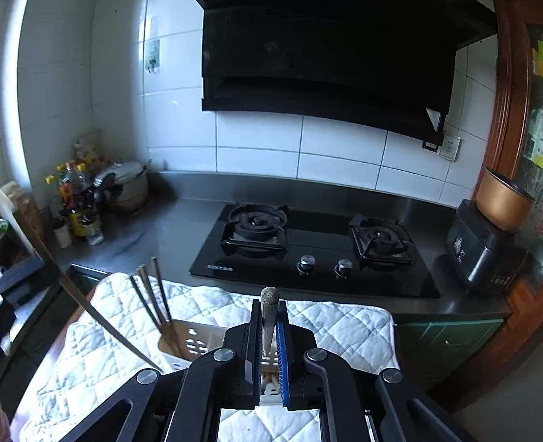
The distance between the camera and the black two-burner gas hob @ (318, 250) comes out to 77 cm.
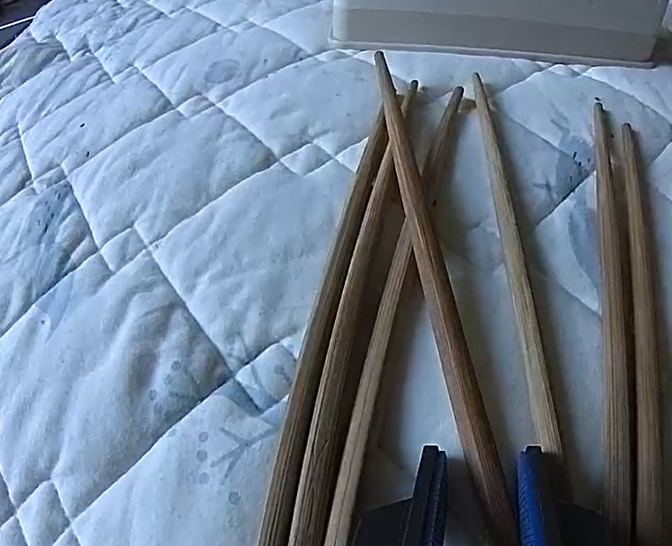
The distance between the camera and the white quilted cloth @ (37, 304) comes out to 17 cm.
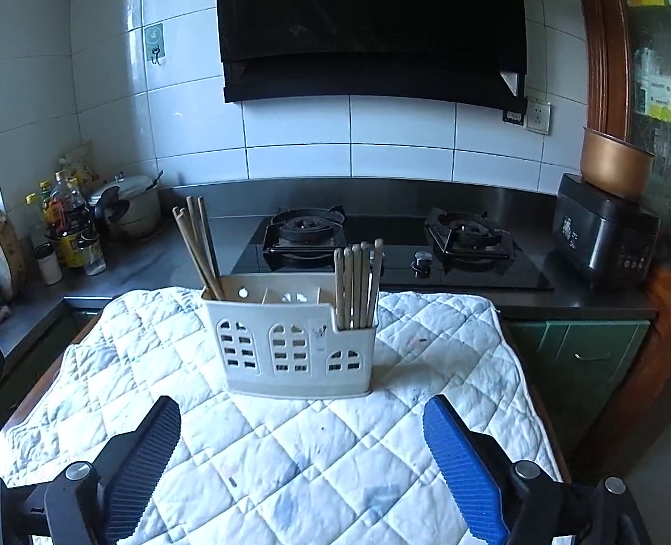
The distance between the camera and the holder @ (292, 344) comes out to 38 cm.
